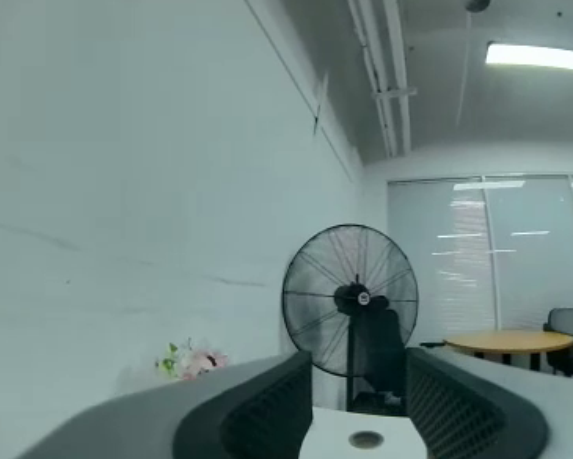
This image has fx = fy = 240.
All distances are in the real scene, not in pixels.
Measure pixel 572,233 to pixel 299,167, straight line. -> About 2.76 metres.
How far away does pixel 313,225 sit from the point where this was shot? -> About 1.40 metres.
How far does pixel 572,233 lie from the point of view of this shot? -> About 1.28 metres.
